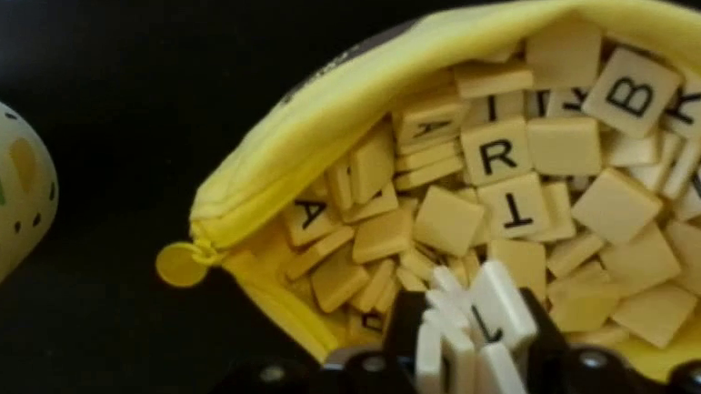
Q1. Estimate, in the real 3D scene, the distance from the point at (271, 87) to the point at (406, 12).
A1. 4.8cm

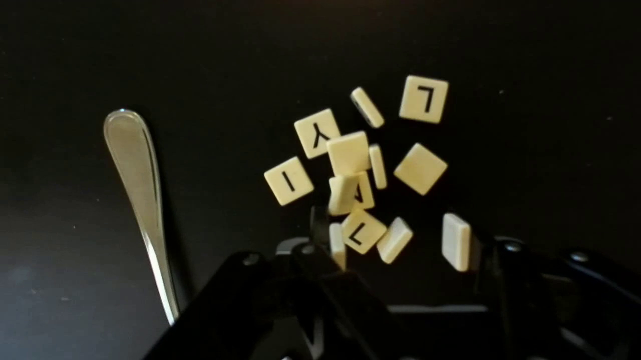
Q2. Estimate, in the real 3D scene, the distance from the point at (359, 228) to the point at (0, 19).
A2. 20.4cm

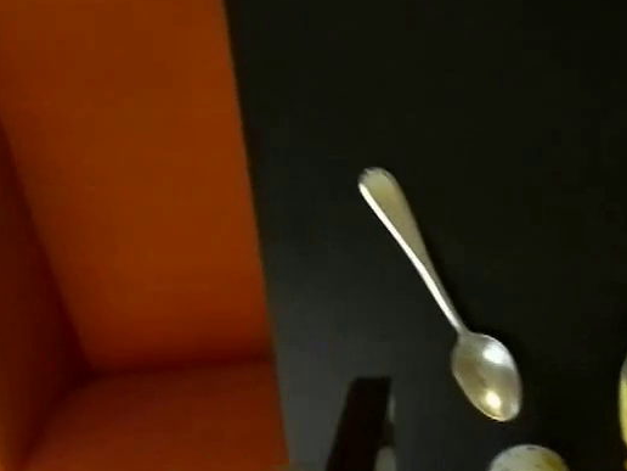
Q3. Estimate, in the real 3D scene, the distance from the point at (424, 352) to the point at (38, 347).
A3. 68.1cm

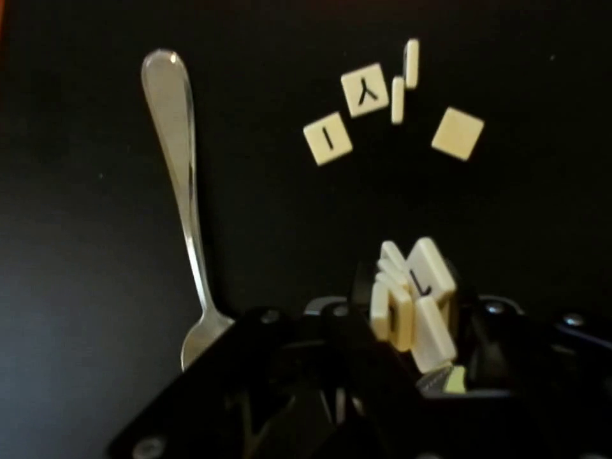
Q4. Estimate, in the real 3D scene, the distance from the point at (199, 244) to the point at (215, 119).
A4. 6.4cm

